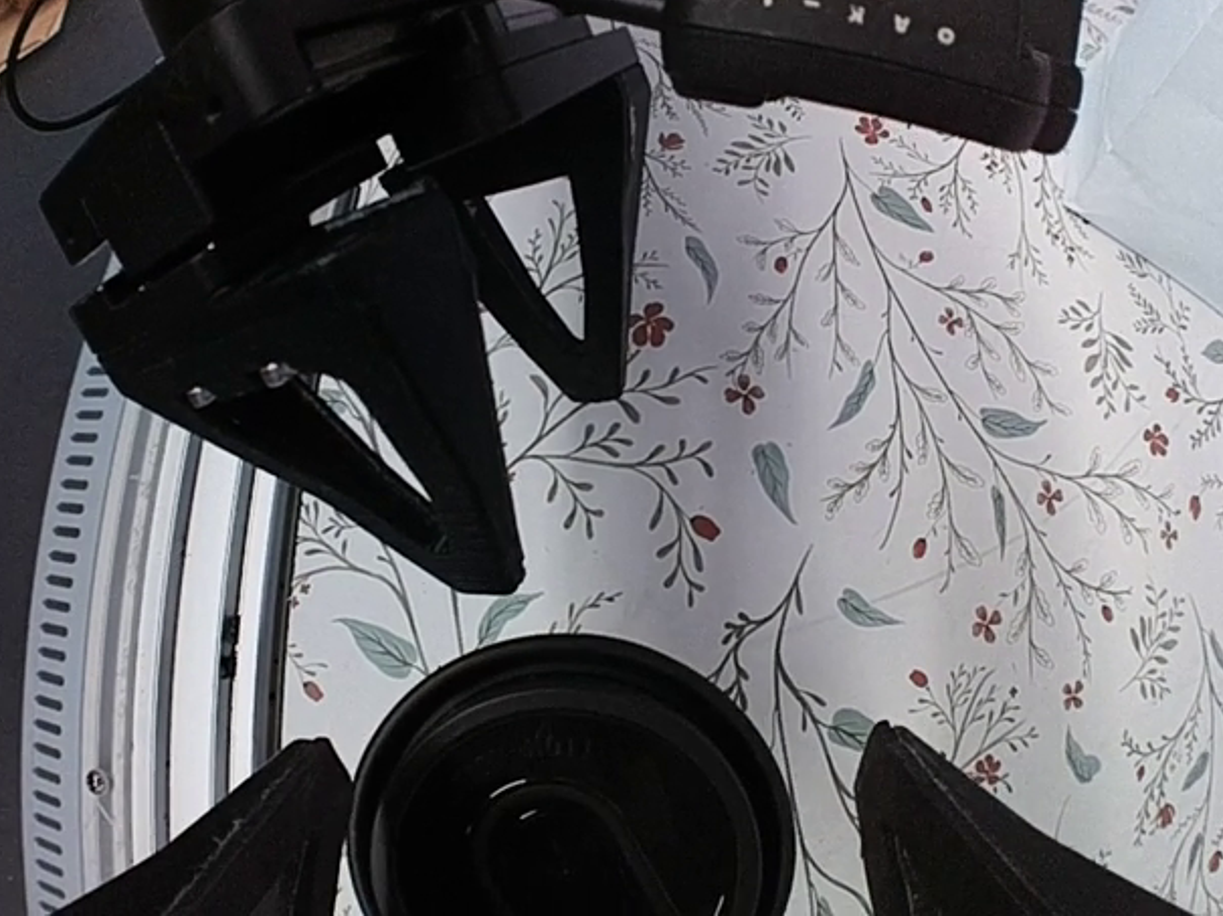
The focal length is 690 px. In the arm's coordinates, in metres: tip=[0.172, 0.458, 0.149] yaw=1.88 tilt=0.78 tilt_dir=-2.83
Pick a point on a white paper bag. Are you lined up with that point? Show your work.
White paper bag: at (1149, 172)
Going straight down, the gripper lands at: (601, 714)
Error right in the picture ≈ 0.268 m
Error up in the picture ≈ 0.204 m
Picture right, in the arm's axes = (cos(yaw), sin(yaw)) = (cos(1.88), sin(1.88)) = (-0.304, 0.953)
Picture up, in the arm's axes = (-sin(yaw), cos(yaw)) = (-0.953, -0.304)
Move = error right × picture right + error up × picture up = 0.268 × (-0.304, 0.953) + 0.204 × (-0.953, -0.304) = (-0.276, 0.193) m
Target = tip + move = (0.172, 0.458) + (-0.276, 0.193) = (-0.104, 0.651) m
Length of the move = √((-0.276)² + 0.193²) = 0.337 m
Lined up (within 0.02 m)? 0.337 ≥ 0.02, so no
